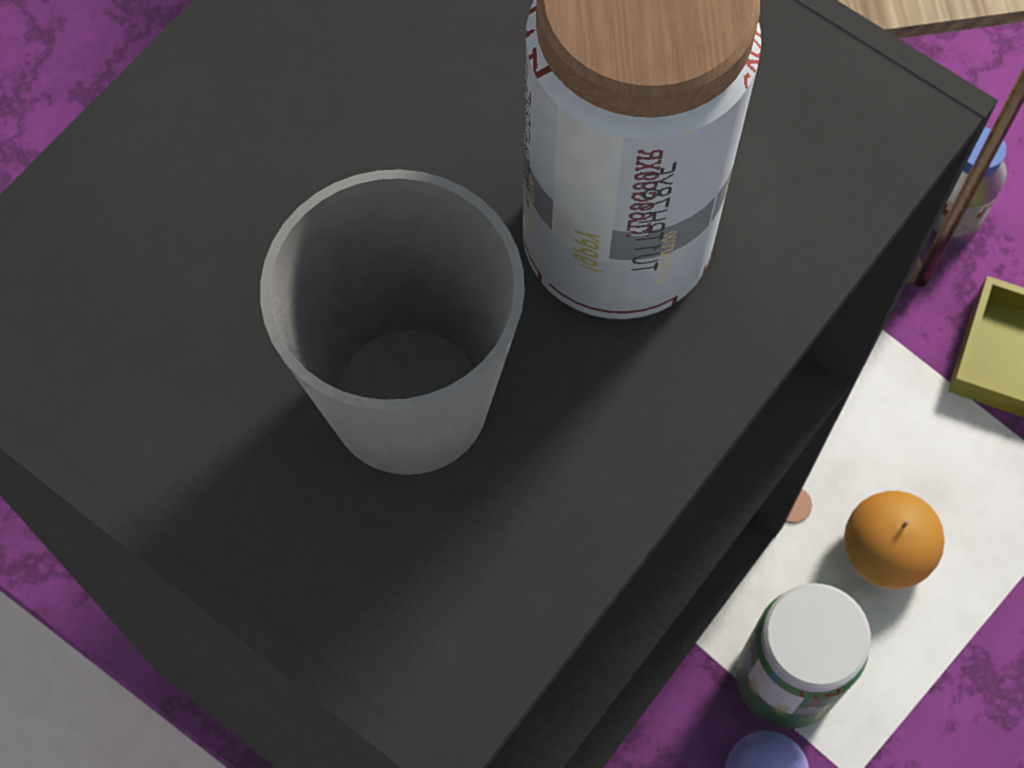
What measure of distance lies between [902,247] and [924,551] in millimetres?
376

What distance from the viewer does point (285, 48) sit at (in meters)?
0.632

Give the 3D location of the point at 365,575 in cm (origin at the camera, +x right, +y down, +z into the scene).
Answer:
(-4.7, 6.2, 55.8)

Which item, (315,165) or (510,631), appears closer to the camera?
(510,631)

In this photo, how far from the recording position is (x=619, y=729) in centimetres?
106.0

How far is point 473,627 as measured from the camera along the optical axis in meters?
0.552

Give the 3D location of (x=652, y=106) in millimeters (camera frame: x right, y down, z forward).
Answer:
(38, -74, 461)

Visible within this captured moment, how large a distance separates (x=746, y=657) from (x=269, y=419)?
20.63 inches

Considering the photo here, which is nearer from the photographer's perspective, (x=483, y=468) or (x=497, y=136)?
(x=483, y=468)

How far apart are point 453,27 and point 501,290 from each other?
157mm

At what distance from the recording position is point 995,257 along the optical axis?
46.83 inches

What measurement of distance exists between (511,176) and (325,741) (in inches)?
8.76

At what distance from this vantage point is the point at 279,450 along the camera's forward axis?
574mm

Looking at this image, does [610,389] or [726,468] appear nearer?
[610,389]

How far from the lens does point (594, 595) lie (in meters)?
0.556

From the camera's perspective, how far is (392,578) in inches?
21.97

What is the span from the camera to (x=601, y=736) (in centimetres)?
105.8

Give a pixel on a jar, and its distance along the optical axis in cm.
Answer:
[803,655], 96.8 cm
